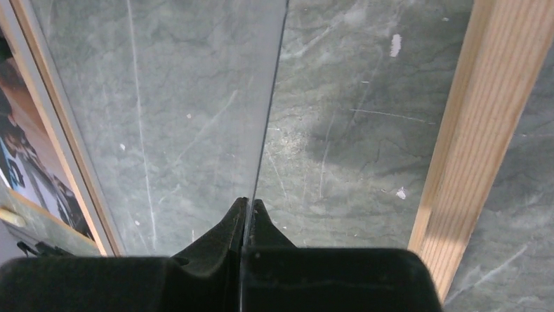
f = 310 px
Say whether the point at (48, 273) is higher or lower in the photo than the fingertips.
Lower.
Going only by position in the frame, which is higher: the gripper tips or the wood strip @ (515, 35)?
The wood strip @ (515, 35).
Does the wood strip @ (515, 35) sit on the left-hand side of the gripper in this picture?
No.
